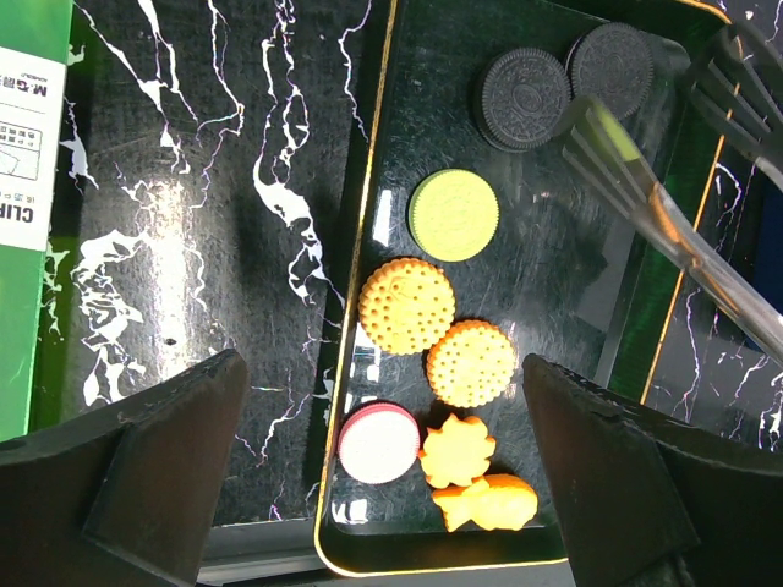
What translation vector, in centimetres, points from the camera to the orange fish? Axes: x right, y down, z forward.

[6.2, 11.7, 27.2]

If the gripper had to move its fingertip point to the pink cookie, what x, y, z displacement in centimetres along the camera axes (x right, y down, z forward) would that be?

[-0.5, 5.4, 10.3]

